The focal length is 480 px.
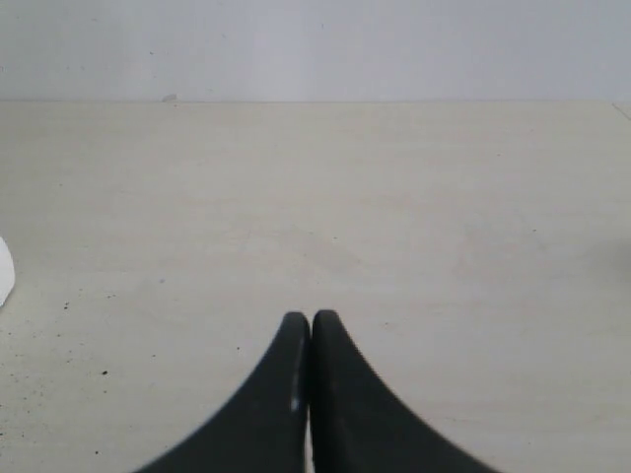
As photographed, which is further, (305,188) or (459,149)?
(459,149)

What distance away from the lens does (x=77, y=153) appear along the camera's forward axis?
565 millimetres

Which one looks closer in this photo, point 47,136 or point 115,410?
point 115,410

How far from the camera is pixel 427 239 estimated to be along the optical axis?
42.6 cm

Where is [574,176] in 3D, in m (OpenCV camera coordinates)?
(0.270, -0.041, 0.508)

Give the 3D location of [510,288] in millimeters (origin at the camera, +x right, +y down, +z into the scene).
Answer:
(151, 55, 376)

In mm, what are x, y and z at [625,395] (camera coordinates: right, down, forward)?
(191, 110, 300)

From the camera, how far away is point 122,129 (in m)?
0.615

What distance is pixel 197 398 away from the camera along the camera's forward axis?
0.301 metres

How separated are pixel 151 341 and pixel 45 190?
25.4 cm

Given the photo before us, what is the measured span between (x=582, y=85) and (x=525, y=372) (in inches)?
18.73

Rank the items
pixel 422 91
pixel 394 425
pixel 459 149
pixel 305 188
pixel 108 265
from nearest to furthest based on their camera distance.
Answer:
pixel 394 425
pixel 108 265
pixel 305 188
pixel 459 149
pixel 422 91

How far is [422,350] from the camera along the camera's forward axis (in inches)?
12.96

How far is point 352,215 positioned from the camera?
45.7 centimetres

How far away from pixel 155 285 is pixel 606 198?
42.4 centimetres

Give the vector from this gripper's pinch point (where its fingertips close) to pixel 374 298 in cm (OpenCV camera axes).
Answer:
(4.6, 3.0, 24.9)

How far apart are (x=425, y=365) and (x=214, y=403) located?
13.6 cm

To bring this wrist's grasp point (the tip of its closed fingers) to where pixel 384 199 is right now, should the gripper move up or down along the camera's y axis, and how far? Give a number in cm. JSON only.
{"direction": "up", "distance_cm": 4.8}

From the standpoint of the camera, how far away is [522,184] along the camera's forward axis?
0.497 m

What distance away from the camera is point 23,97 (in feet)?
2.277

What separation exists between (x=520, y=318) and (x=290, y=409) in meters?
0.318

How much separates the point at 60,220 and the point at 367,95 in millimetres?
409

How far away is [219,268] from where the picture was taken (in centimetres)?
39.9

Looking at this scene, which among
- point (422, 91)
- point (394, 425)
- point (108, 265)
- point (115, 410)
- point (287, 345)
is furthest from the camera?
point (422, 91)

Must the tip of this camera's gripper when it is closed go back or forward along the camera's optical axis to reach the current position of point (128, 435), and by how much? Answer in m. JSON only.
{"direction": "forward", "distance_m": 0.163}

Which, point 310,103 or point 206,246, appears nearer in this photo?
point 206,246

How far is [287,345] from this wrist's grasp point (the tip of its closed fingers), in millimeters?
25
